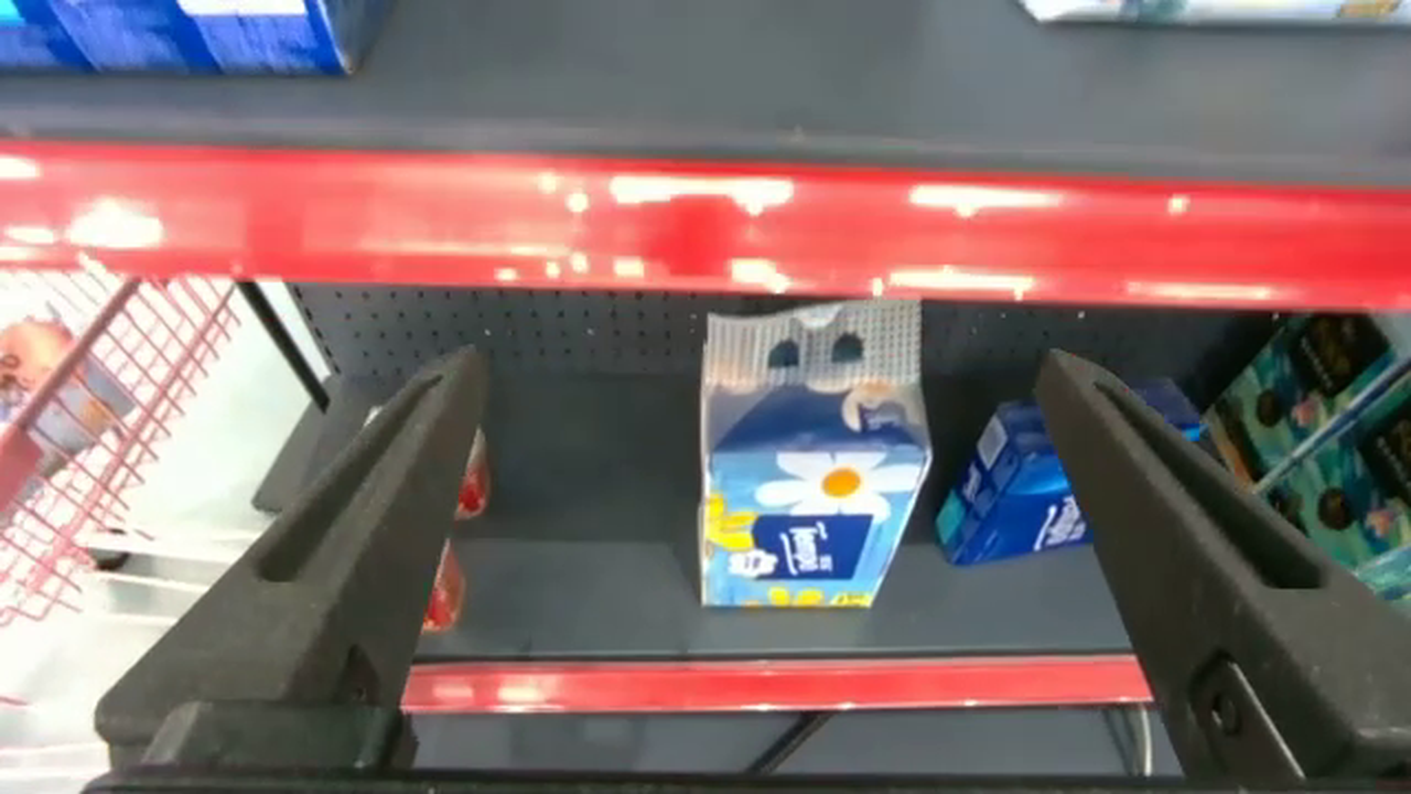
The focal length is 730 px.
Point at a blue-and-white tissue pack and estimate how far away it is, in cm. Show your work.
Pixel: (816, 442)
Opposite edges: (702, 453), (929, 453)
Size in the image = 929 - 702 = 227 px
True size ≈ 13.7 cm
Distance = focal length · true size / size in the image = 730 · 13.7 / 227 = 44.1 cm
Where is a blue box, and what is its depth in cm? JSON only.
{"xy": [1010, 514], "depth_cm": 55.3}
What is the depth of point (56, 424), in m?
0.46
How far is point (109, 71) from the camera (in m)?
0.25
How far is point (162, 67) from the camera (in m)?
0.25
